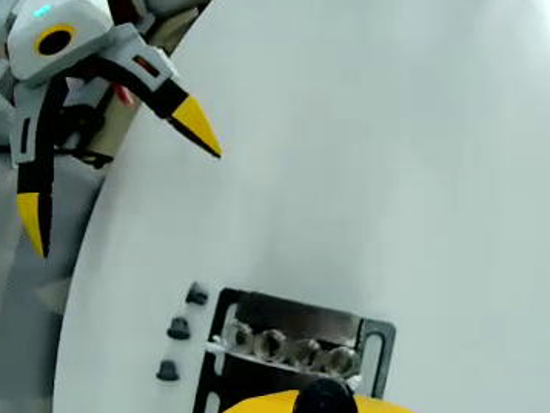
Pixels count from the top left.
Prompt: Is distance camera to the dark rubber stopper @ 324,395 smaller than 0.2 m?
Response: yes

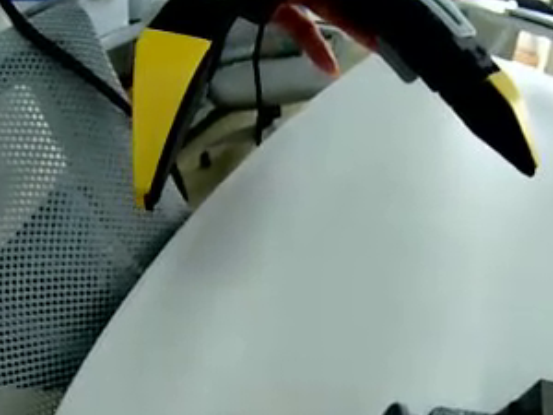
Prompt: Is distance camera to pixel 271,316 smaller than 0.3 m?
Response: yes

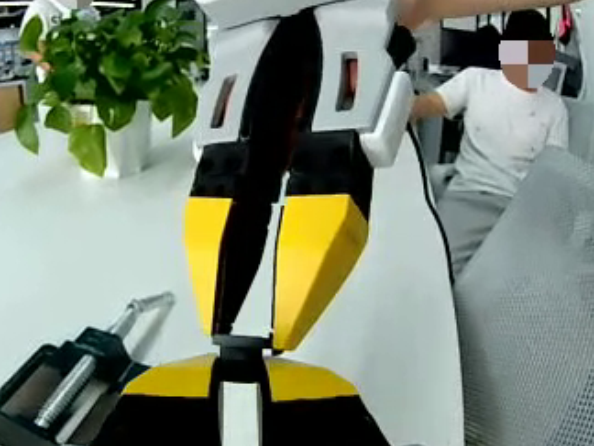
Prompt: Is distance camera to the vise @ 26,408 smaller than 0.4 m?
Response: yes

